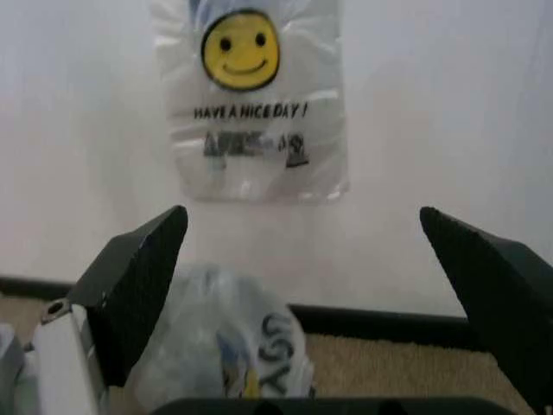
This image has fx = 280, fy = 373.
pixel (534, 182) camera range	15.4 in.
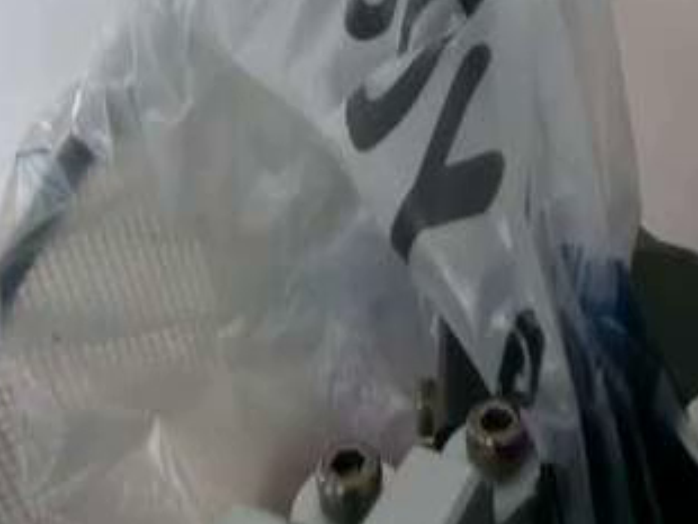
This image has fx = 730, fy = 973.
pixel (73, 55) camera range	19.3 in.
